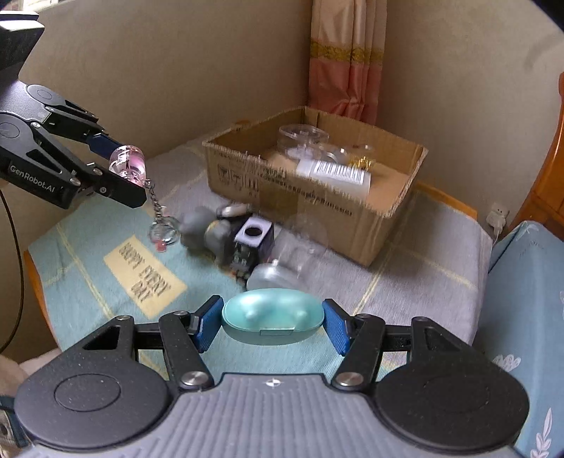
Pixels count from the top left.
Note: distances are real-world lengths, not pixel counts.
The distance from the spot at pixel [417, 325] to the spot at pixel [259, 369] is 16 cm.
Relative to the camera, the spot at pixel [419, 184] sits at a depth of 41 cm.
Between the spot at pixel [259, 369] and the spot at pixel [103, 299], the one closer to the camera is the spot at pixel [259, 369].
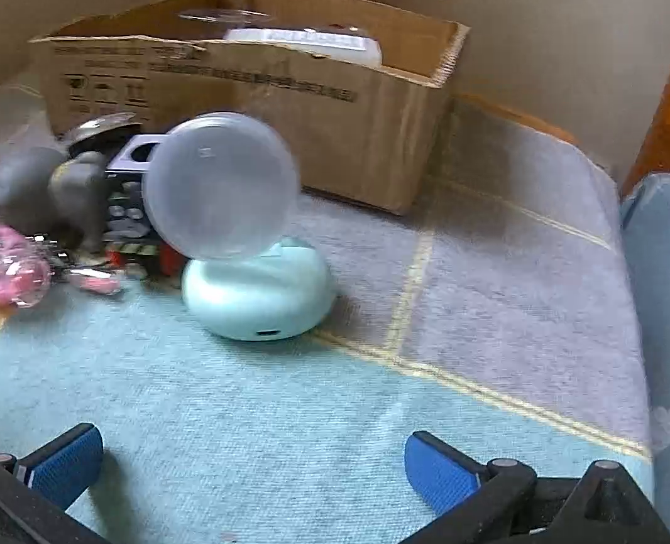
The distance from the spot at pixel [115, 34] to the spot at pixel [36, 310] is 25 cm.
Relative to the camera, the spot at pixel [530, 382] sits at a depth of 18 cm.
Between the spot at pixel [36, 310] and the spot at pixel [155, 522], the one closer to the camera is the spot at pixel [155, 522].
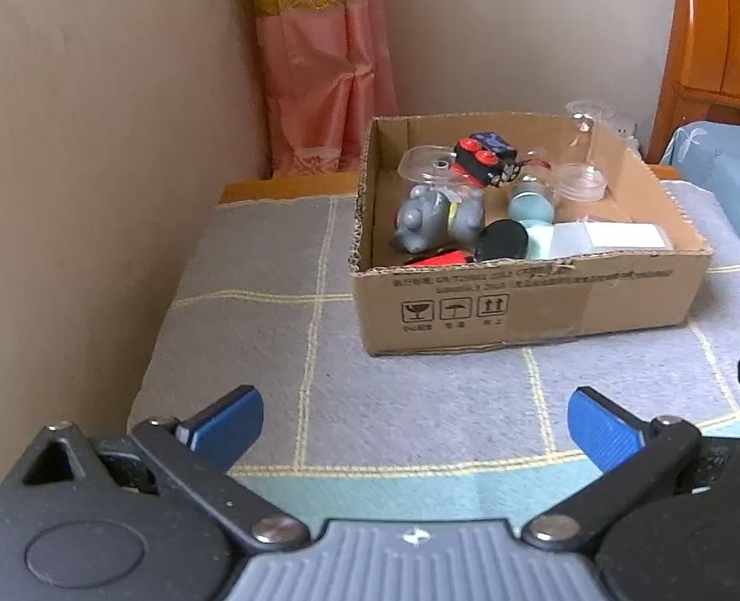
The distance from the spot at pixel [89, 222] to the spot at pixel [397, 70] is 87 cm.
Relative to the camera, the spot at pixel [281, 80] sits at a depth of 77 cm.
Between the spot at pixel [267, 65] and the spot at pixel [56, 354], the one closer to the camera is the spot at pixel [56, 354].
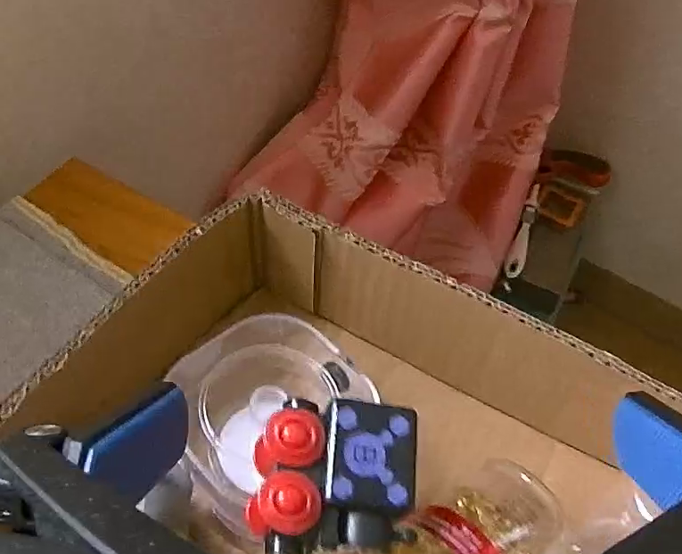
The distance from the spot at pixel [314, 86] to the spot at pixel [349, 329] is 50 cm.
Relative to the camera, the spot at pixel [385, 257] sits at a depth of 27 cm.
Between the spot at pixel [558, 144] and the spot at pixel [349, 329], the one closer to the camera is the spot at pixel [349, 329].
